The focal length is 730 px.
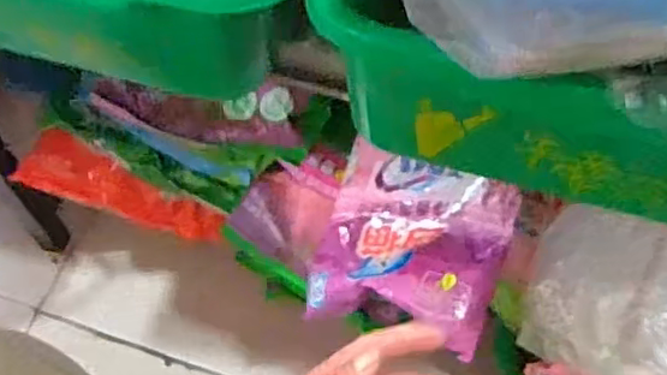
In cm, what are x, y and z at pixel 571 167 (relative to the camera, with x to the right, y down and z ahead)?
(13.1, -1.1, 39.9)

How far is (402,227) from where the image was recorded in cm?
58.8

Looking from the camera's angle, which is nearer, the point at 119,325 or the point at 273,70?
the point at 273,70

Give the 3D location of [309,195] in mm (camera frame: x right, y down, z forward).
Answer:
(-22, 7, 661)

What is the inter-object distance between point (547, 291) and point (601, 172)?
0.163 m

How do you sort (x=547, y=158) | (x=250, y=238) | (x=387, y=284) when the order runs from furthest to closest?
(x=250, y=238) → (x=387, y=284) → (x=547, y=158)

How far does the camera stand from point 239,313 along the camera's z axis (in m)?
0.945

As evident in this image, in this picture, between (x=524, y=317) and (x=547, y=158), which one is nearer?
(x=547, y=158)

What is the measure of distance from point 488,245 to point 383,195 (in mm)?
106

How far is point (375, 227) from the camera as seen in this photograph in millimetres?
598

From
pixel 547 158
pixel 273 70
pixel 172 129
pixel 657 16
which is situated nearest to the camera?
pixel 657 16

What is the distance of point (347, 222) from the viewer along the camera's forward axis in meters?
0.613

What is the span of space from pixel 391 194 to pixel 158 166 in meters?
0.250

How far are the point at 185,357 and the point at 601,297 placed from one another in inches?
21.75

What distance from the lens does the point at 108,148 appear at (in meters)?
0.712

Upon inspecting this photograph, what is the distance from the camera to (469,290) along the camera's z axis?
52.5cm

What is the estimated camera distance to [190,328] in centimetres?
93.3

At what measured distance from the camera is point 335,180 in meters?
0.662

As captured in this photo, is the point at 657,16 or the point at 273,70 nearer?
the point at 657,16

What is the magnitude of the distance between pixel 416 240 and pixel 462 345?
0.311 feet

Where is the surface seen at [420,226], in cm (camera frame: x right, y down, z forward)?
(6.9, 3.1, 58.2)

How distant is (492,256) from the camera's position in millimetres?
533
